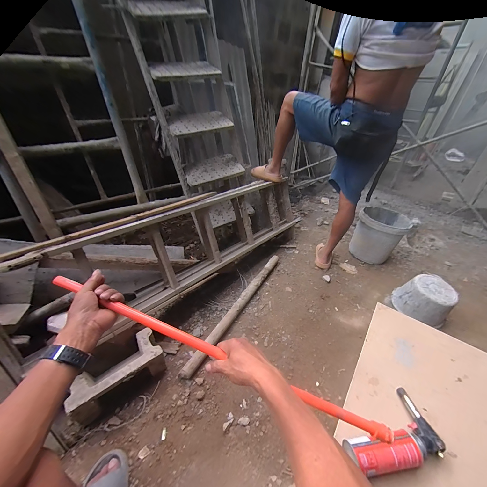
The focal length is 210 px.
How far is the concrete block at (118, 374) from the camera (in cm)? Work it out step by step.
Opposite edges: (65, 412), (160, 346)
Actual size ≈ 43.4 cm
Apparent size = √((160 − 65)² + (412 − 346)²) = 116 px
Depth = focal length × actual size / apparent size = 210 × 43.4 / 116 = 78.6 cm
